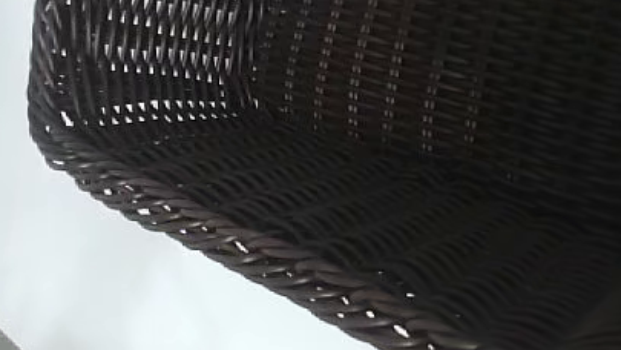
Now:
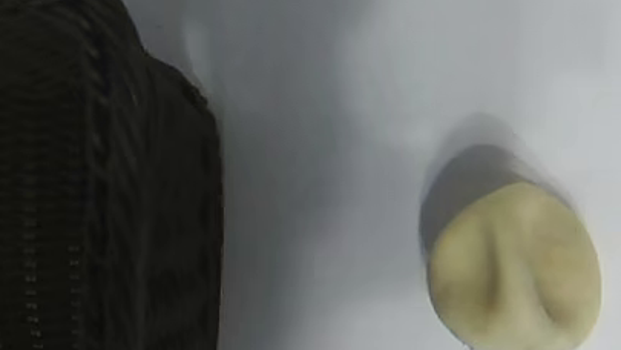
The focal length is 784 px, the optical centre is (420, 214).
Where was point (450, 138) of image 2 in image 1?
out of view
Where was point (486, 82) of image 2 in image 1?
out of view
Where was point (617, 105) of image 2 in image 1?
out of view
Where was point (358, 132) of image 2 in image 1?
out of view
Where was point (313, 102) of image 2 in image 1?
out of view
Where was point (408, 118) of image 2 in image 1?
out of view
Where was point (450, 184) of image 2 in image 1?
out of view
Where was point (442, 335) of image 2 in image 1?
out of view
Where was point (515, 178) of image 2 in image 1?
out of view
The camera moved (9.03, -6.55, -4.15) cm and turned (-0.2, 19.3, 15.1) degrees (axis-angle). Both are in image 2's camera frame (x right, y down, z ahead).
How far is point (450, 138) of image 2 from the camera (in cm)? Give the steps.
Match in image 1: out of view, so can't triangulate
Depth ≈ 30.2 cm
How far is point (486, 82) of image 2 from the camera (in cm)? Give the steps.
Match in image 1: out of view, so can't triangulate
Depth ≈ 30.0 cm
